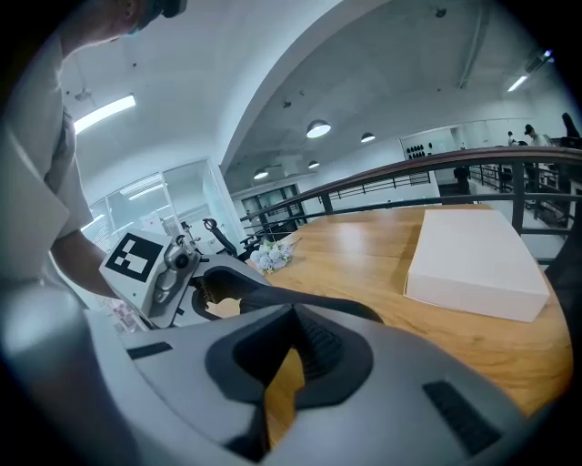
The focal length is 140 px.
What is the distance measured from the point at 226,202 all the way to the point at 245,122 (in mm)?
1404

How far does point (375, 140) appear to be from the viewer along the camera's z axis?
387.5cm

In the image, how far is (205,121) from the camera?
183.4 cm

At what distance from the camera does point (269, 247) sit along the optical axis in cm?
48.3

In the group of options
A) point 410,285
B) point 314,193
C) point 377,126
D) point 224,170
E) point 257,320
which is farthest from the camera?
point 377,126

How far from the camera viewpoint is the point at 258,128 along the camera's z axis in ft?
9.227

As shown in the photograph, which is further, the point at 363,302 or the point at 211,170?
the point at 211,170

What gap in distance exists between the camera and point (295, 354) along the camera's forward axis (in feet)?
0.587

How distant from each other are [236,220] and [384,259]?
253.4 centimetres

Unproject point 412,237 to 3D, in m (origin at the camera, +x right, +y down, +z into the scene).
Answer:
(0.364, 0.003, 0.341)

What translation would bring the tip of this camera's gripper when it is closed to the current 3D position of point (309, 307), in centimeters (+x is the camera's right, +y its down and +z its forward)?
(2.0, 0.1, -0.9)

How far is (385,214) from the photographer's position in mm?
603

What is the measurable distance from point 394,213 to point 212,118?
2.977 m

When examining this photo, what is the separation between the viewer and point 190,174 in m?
2.144

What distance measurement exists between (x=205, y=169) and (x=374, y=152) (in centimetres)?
527.1

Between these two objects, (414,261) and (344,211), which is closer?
(414,261)

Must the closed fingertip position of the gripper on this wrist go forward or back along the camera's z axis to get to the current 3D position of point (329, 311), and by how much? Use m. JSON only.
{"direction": "back", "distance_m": 0.018}

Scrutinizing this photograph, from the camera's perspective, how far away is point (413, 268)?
17.7 cm

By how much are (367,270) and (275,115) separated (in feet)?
12.008

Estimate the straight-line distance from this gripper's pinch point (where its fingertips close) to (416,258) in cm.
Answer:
24.0

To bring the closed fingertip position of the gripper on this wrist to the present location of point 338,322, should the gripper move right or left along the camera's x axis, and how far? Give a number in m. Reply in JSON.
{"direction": "right", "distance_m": 0.034}

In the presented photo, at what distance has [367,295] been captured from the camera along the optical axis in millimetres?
239

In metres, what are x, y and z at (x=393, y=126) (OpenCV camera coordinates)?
(3.255, -3.572, 3.142)

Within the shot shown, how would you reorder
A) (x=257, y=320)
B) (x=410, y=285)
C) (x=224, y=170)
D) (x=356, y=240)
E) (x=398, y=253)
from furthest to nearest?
(x=224, y=170), (x=356, y=240), (x=398, y=253), (x=410, y=285), (x=257, y=320)

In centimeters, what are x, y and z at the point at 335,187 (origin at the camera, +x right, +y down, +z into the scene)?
(30.7, -35.7, 94.5)

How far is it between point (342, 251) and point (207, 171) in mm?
2822
